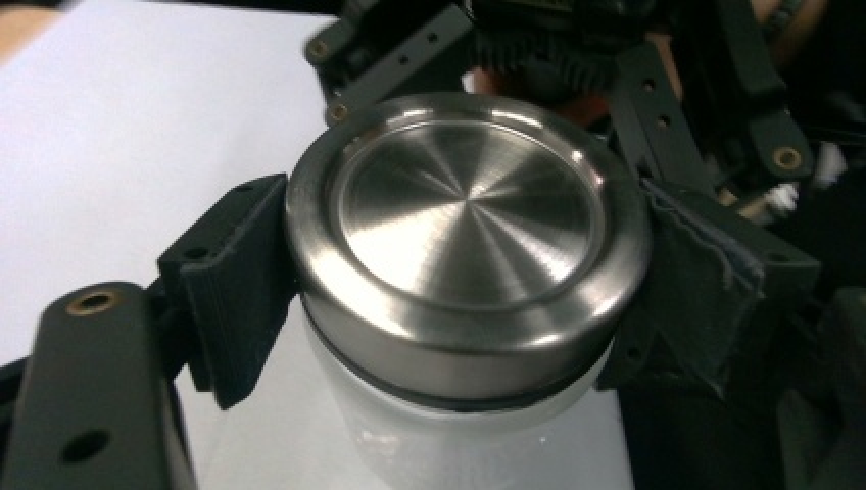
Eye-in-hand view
Operator: Check whether the width of the brushed steel lid is under 3 cm. Return a boolean.
Robot: False
